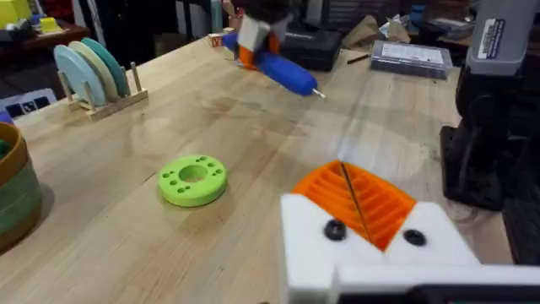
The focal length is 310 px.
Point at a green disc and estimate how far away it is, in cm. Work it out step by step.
Pixel: (194, 176)
Edges: (159, 181), (225, 181)
Apparent size = 225 − 159 = 66 px
Real size ≈ 8.5 cm
Depth = focal length × real size / apparent size = 310 × 8.5 / 66 = 39.9 cm
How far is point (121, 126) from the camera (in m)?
0.536
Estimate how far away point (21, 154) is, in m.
0.319
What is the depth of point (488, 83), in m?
0.365
